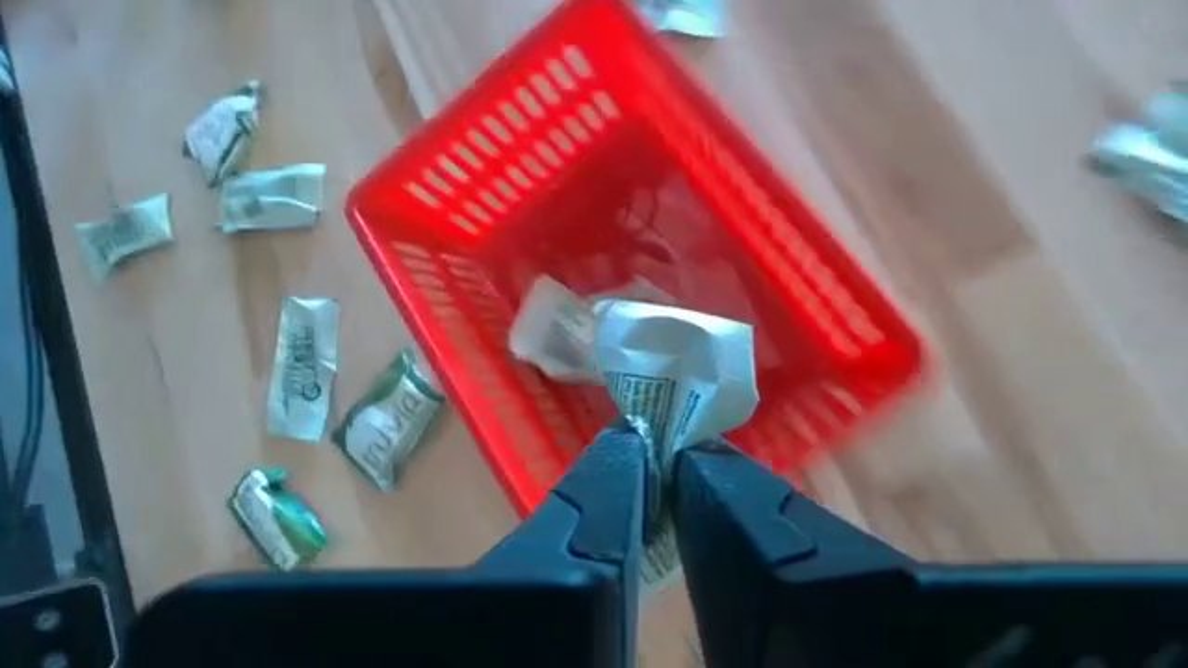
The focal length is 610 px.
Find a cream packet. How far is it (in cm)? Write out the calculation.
Pixel: (303, 364)
Opposite edges: (293, 437), (314, 297)
Size in the image = sqrt((314 - 293)^2 + (437 - 297)^2) = 142 px
True size: about 6.2 cm
Distance = focal length * true size / size in the image = 610 * 6.2 / 142 = 26.6 cm
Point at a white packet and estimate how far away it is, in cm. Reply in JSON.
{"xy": [273, 195], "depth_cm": 28.1}
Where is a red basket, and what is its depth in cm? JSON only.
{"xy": [583, 177], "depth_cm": 23.8}
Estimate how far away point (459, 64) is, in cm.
26.7
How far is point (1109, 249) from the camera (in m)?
0.187
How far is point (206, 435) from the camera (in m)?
0.281
